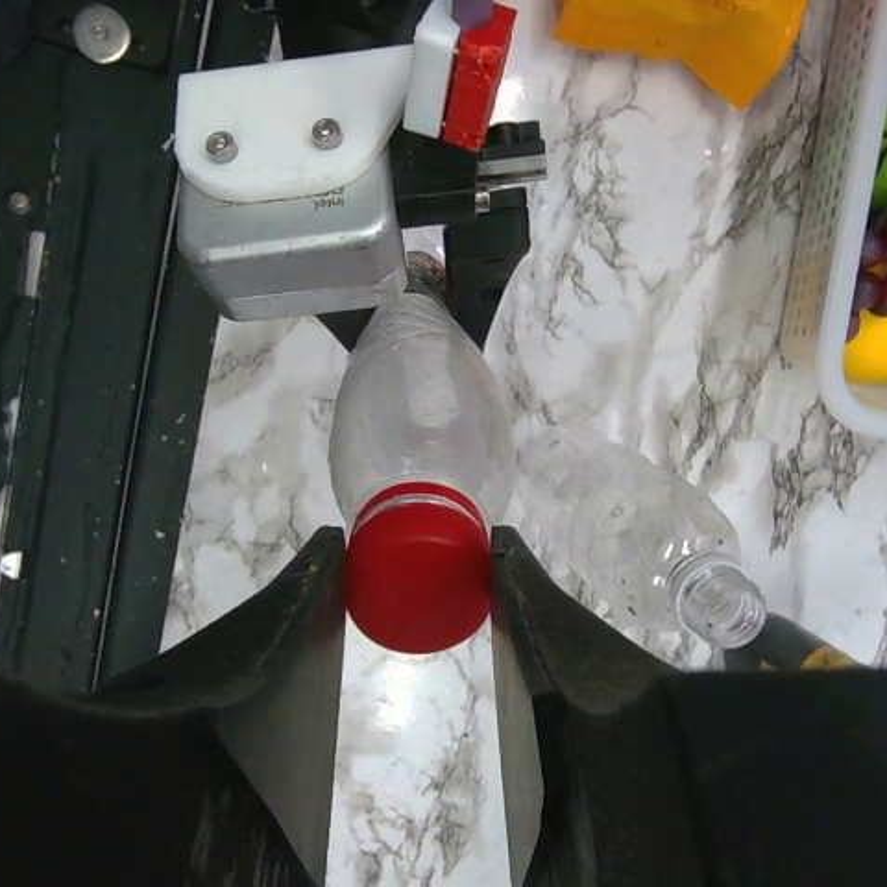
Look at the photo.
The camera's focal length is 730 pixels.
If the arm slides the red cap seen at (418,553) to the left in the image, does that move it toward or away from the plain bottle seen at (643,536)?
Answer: away from
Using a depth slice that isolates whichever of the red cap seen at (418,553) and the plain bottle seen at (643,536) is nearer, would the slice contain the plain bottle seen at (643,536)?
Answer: no
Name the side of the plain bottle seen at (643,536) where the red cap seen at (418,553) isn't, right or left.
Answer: right
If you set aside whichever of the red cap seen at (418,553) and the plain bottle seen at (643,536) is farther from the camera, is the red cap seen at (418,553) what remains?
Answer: yes
